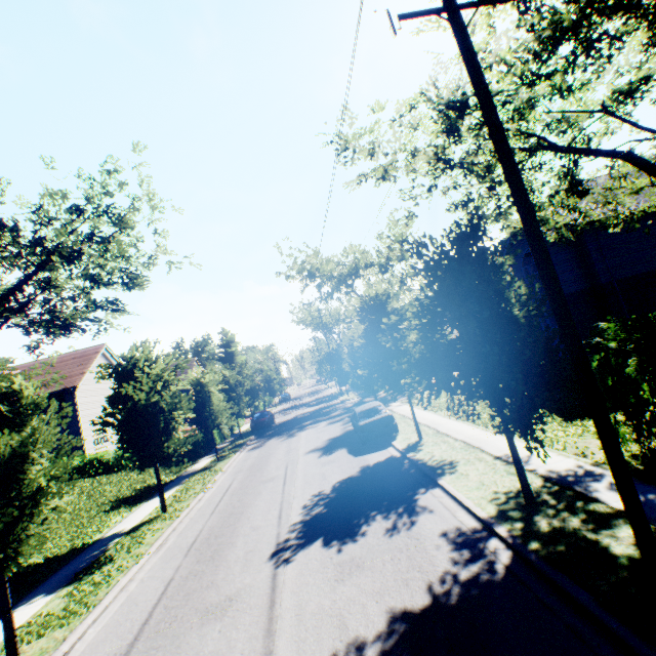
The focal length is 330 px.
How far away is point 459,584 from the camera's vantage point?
5469 mm

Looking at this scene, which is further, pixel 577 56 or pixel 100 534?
pixel 100 534

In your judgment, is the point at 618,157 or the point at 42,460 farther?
the point at 618,157

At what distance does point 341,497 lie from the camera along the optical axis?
10352 millimetres

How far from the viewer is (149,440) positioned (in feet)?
43.6

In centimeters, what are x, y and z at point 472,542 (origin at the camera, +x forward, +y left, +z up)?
(646, -284, -423)

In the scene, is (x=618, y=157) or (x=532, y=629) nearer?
(x=532, y=629)

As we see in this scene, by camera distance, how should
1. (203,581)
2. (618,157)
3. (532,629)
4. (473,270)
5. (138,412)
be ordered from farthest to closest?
(138,412) > (618,157) > (203,581) > (473,270) > (532,629)

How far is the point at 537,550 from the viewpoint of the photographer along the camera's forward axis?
5.59 metres

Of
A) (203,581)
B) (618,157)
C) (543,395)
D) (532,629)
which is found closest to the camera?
(532,629)

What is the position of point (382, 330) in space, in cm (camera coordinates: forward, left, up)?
(1412, -236, -11)

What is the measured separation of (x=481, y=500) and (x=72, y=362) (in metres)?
38.5

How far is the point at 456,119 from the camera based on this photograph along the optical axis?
10.3 metres

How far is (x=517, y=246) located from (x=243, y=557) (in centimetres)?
2244

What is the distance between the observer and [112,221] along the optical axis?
706 inches

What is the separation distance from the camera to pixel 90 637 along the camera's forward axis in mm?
6785

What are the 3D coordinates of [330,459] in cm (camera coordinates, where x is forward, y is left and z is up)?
(1499, -12, -602)

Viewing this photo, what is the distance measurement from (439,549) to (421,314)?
4819 millimetres

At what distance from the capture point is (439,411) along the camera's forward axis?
61.7 ft

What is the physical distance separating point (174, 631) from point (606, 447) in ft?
26.5

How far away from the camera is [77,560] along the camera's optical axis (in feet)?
35.8

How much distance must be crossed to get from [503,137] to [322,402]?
132 ft

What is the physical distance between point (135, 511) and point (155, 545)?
5.72 m
